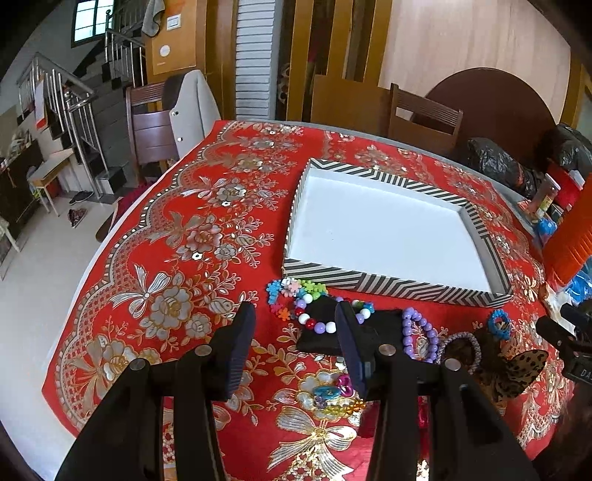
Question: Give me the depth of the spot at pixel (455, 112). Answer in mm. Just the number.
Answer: 730

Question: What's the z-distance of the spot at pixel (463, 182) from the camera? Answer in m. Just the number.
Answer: 0.492

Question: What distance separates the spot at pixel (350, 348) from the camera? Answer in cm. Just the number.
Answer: 8.6

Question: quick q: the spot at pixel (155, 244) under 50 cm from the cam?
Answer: Yes

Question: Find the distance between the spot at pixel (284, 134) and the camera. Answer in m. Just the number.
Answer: 0.529

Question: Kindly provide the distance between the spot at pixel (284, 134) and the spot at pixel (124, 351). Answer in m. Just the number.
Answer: 0.556

